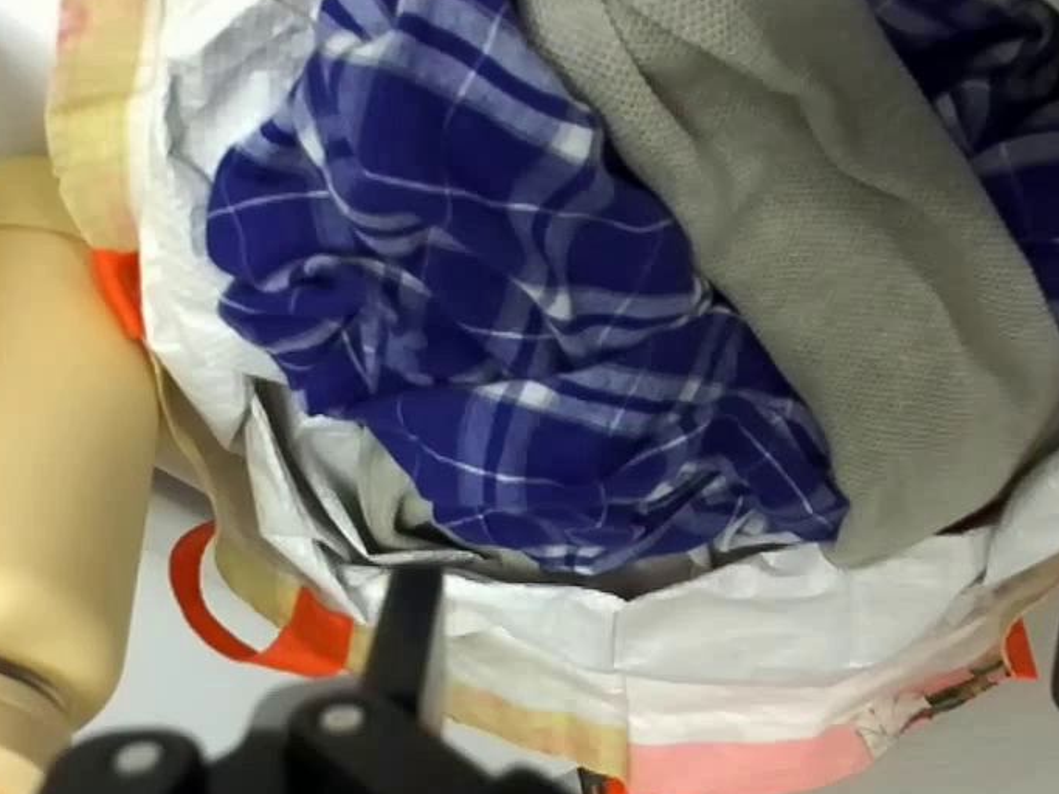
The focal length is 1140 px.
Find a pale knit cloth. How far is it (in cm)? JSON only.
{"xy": [703, 28], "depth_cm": 27.2}
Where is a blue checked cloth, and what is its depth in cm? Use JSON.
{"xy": [475, 303], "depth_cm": 31.1}
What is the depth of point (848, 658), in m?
0.441
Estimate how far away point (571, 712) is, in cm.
47.7
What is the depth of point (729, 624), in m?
0.435
